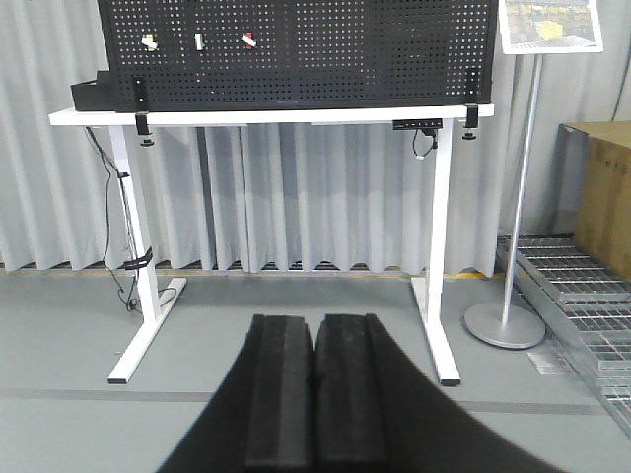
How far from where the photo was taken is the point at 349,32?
1.232 meters

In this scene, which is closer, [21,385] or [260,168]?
[21,385]

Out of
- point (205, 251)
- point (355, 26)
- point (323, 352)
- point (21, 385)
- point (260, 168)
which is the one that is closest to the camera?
point (323, 352)

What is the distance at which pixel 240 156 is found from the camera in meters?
2.046

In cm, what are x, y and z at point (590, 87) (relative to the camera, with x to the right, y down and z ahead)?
(113.2, -55.5, 202.4)

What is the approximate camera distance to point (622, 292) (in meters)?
1.649

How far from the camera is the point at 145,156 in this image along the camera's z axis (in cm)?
212.6

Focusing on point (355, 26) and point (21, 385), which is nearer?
point (355, 26)

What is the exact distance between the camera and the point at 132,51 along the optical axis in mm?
1268

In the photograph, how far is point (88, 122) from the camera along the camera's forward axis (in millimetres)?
1321

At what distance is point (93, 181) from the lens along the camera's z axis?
2137mm

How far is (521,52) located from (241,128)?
107.0 centimetres

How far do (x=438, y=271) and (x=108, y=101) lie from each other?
1177 mm

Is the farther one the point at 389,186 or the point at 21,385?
the point at 389,186

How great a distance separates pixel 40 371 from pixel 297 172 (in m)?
1.169

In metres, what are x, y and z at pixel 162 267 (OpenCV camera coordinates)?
(-0.721, 0.217, 2.318)

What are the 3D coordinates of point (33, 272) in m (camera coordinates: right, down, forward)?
(-1.334, 0.240, 2.335)

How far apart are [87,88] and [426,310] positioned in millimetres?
1344

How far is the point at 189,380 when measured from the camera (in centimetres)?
157.3

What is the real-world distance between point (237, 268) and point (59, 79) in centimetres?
108.8

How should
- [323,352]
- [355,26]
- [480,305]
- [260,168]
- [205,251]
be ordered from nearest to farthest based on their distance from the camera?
1. [323,352]
2. [355,26]
3. [480,305]
4. [260,168]
5. [205,251]

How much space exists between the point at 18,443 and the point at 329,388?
1.593 m

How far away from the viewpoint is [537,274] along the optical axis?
5.932 ft
